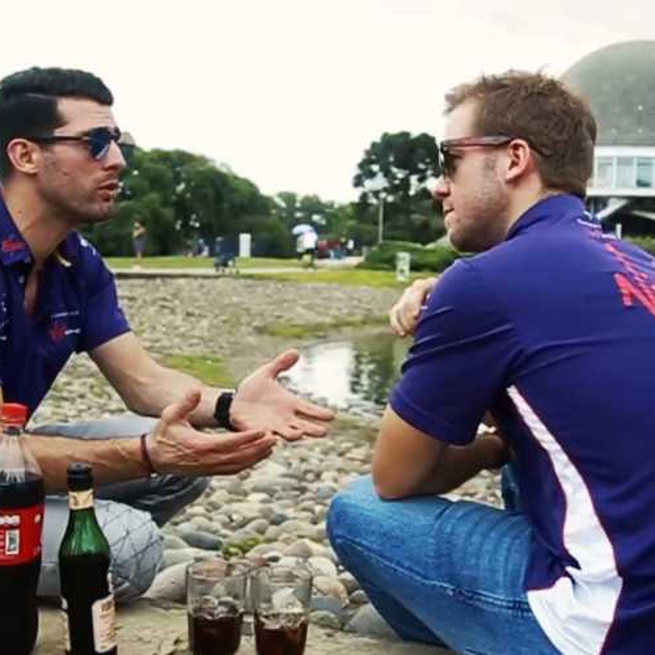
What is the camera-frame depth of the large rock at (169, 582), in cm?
353.9
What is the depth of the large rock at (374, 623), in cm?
330.4
